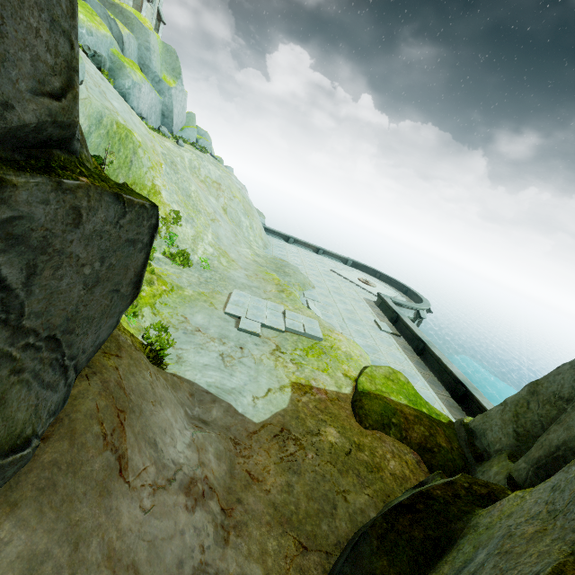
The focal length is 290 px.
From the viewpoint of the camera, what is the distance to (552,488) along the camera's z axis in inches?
133

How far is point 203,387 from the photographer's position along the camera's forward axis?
692 cm

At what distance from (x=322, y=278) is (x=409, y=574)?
2081 centimetres

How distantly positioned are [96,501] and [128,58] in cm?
2902

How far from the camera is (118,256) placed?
2.31m

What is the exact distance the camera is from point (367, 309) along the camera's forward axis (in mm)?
20547

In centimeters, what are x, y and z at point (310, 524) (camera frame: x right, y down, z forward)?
(39, 408, 495)

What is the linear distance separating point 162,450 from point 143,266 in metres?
2.64

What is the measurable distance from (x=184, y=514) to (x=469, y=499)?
415 cm

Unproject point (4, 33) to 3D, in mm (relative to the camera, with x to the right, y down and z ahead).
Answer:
(-1135, -1016, 1151)

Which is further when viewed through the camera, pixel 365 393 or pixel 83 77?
pixel 83 77

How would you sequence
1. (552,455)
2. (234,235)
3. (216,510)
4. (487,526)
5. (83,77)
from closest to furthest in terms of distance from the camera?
1. (487,526)
2. (216,510)
3. (552,455)
4. (83,77)
5. (234,235)

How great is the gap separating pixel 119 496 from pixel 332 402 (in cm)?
617

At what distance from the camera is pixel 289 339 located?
35.5 ft

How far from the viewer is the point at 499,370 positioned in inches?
3130

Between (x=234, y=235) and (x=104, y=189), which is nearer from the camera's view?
(x=104, y=189)

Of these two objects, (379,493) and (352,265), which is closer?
(379,493)

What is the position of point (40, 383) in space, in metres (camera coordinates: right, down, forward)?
(-1.73, 0.67, 2.01)

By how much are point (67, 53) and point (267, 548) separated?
5.89 m

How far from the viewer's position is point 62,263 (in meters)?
1.83

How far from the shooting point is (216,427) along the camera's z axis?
5816 millimetres

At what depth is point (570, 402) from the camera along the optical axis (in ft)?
22.2

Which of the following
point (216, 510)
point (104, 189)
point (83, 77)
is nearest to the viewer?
point (104, 189)
